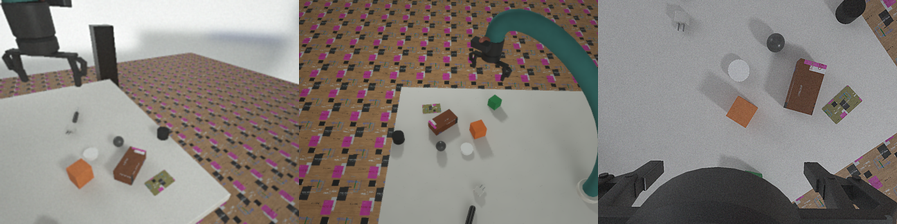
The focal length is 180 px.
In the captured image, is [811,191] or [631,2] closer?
[631,2]

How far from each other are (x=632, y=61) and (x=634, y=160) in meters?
0.26

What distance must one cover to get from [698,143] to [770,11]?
37.6 centimetres

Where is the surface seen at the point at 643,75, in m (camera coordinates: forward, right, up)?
(0.464, -0.266, 0.093)

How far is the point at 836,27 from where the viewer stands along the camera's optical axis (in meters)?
0.44

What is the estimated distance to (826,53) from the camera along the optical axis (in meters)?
0.44

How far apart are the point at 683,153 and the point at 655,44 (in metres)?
0.29

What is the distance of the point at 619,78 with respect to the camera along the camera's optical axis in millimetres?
467

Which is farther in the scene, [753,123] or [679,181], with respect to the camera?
[753,123]

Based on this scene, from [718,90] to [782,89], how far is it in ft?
0.53

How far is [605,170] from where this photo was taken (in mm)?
487

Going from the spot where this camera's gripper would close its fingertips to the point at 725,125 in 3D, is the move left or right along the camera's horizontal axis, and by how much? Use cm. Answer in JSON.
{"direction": "left", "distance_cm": 4.7}

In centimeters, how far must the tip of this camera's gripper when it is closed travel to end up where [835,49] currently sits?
42.7

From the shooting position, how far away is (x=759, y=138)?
1.524 feet

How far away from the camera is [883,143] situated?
4.562 feet

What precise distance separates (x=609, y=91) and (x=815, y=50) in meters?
0.53

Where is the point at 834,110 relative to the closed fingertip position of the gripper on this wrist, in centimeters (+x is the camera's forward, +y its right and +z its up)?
(31.7, 22.7, 4.6)

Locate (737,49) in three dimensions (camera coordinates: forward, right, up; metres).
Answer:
(0.450, -0.024, 0.156)

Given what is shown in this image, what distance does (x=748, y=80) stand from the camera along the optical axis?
1.492ft

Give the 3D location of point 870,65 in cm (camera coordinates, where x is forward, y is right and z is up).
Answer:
(44.1, 29.8, 11.4)

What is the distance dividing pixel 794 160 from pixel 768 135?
0.299 feet

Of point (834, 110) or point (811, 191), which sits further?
point (811, 191)

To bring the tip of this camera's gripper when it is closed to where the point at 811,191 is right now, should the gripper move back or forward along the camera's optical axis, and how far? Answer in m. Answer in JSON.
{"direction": "forward", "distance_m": 1.305}

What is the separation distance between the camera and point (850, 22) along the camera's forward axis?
1.403 ft

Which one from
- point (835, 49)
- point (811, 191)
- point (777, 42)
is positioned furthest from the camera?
point (811, 191)

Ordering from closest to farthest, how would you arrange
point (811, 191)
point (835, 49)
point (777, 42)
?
1. point (777, 42)
2. point (835, 49)
3. point (811, 191)

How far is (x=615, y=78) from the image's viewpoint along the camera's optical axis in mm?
467
